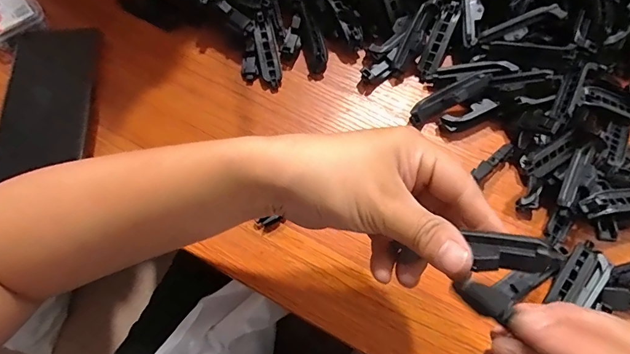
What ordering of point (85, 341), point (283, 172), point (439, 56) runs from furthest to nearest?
point (85, 341) → point (439, 56) → point (283, 172)

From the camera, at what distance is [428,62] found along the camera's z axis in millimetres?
365

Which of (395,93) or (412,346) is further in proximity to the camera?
(395,93)

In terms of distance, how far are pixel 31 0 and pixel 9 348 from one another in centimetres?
72.4

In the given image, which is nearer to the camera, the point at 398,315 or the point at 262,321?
the point at 398,315

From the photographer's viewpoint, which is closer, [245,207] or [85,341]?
[245,207]

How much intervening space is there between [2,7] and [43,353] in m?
0.76

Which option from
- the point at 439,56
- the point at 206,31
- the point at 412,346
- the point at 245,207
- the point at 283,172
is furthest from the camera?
the point at 206,31

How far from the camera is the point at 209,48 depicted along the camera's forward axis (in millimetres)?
387

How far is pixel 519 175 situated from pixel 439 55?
12.8 centimetres

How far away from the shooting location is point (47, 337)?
2.741 ft

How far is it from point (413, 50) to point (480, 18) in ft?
0.22

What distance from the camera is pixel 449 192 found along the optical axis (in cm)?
19.4

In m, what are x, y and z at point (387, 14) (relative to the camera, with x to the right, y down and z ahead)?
(0.068, -0.152, 0.369)

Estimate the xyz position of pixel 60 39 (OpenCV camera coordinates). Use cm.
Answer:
(-23.3, -12.6, 36.9)

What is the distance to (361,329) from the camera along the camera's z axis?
28.7cm

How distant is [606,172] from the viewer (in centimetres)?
30.3

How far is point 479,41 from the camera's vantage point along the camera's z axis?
34.1cm

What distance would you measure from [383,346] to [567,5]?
32.3 centimetres

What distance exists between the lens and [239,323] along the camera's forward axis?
41.0 centimetres

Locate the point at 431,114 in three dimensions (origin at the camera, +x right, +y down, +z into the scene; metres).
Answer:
(0.103, -0.055, 0.345)

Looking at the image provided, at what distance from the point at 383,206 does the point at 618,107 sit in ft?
0.94

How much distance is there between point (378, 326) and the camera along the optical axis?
0.29 m
